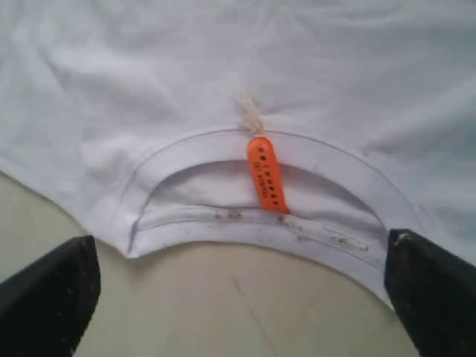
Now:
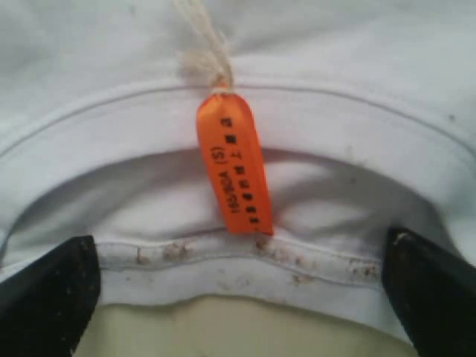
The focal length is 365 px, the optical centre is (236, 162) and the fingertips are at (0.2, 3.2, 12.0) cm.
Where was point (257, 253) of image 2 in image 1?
[278, 222]
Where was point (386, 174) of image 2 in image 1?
[335, 181]
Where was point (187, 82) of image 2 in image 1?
[239, 127]
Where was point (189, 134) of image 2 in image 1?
[241, 153]
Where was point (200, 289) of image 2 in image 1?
[247, 239]
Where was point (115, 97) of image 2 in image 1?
[205, 133]
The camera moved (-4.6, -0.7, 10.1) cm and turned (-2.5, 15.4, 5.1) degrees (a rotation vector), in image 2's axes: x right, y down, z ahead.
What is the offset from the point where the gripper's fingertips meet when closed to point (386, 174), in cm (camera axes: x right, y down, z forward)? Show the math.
Match in image 1: (335, 181)
Lens distortion: small
Corrected for the turn = (335, 181) rotated by (2.5, -15.4, -5.1) degrees = (235, 160)
Disparity in x = 235 - 386 = -151 px
Pixels from centre = 235 - 236 = -1 px
Depth = (focal length · move right - pixels from centre · move ahead) / disparity = (365 · (-4.6) - (-1) · 10.1) / (-151) = (-1679 - (-10.1)) / (-151) = -1668.9 / (-151) = 11.1 cm
Right of the camera = (x - centre x) · depth / focal length = (386 - 236) · 11.1 / 365 = 4.6 cm
Down from the camera = (y - centre y) · depth / focal length = (174 - 162) · 11.1 / 365 = 0.4 cm
From the fingertips = (right, down, depth) - fingertips = (4.6, 0.4, 11.1) - (0.2, 3.2, 12.0) = (4.4, -2.8, -0.9) cm
Between the fingers? no
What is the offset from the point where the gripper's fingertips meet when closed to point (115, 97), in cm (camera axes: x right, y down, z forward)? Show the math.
Match in image 1: (205, 133)
Lens distortion: small, but the parallax is too slight for a reliable depth
Estimated depth ≈ 10.6 cm
Right of the camera = (x - centre x) · depth / focal length = (115 - 236) · 10.6 / 365 = -3.5 cm
Down from the camera = (y - centre y) · depth / focal length = (97 - 162) · 10.6 / 365 = -1.9 cm
From the fingertips = (right, down, depth) - fingertips = (-3.5, -1.9, 10.6) - (0.2, 3.2, 12.0) = (-3.7, -5.1, -1.4) cm
Between the fingers? no
